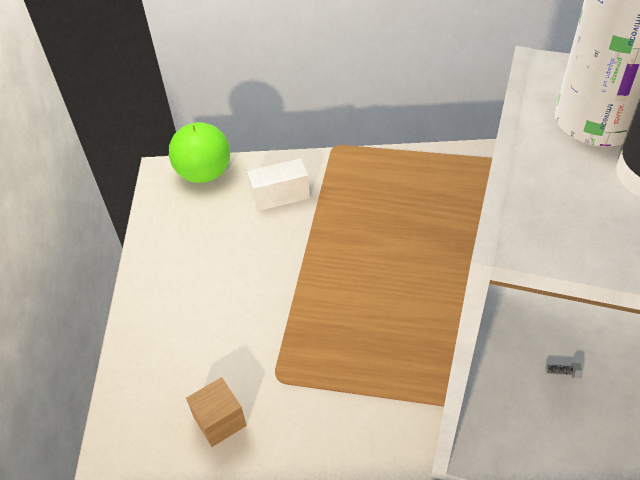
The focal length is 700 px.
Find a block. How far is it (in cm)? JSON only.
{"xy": [216, 411], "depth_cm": 69.5}
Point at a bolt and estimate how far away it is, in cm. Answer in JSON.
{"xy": [565, 370], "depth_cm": 72.4}
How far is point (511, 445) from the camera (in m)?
0.684
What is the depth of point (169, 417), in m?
0.739
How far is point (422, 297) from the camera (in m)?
0.823
